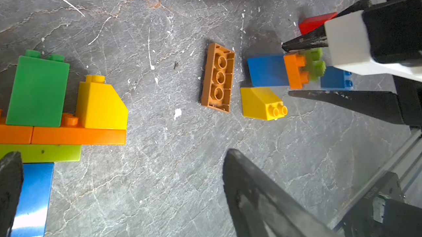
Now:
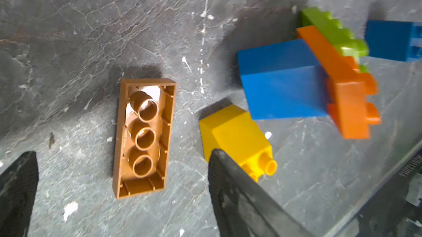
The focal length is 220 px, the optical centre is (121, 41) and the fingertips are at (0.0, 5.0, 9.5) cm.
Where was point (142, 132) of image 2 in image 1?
[219, 74]
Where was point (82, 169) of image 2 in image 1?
[186, 90]
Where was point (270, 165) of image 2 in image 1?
[283, 109]
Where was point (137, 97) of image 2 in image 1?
[216, 54]
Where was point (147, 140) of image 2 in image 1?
[221, 79]
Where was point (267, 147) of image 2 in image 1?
[279, 101]
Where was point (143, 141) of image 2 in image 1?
[219, 79]
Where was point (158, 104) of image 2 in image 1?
[224, 63]
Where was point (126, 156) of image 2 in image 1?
[211, 86]
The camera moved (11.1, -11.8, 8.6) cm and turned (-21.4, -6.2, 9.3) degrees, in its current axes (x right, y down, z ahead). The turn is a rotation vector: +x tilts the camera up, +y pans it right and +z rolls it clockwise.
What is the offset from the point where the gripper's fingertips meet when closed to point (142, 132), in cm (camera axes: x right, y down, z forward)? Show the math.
Match in image 1: (219, 74)
Lens distortion: small
With the camera's turn undone = (219, 74) rotated by (21.4, 6.2, -9.3) degrees = (250, -30)
Parallax in y = -30 - 132 = -162 px
Pixels from centre = -30 - 41 = -71 px
Depth = (focal length * move down - pixels from centre * move ahead) / parallax = (220 * (-11.8) - (-71) * 8.6) / (-162) = (-2596 - (-610.6)) / (-162) = -1985.4 / (-162) = 12.3 cm
Right of the camera ≈ 1.1 cm
Down from the camera ≈ 4.7 cm
Offset = (right, down, depth) - fingertips = (1.1, 4.7, 12.3) - (0.0, 5.0, 9.5) = (1.1, -0.3, 2.8) cm
Between the fingers? no
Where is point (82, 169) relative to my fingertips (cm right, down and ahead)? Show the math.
Match in image 1: (186, 90)
Lens distortion: small
With the camera's turn undone = (186, 90) rotated by (21.4, 6.2, -9.3) degrees = (213, -6)
Parallax in y = -6 - 169 = -175 px
Pixels from centre = -6 - 41 = -47 px
Depth = (focal length * move down - pixels from centre * move ahead) / parallax = (220 * (-11.8) - (-47) * 8.6) / (-175) = (-2596 - (-404.2)) / (-175) = -2191.8 / (-175) = 12.5 cm
Right of the camera ≈ -2.2 cm
Down from the camera ≈ 6.8 cm
Offset = (right, down, depth) - fingertips = (-2.2, 6.8, 12.5) - (0.0, 5.0, 9.5) = (-2.2, 1.8, 3.0) cm
Between the fingers? no
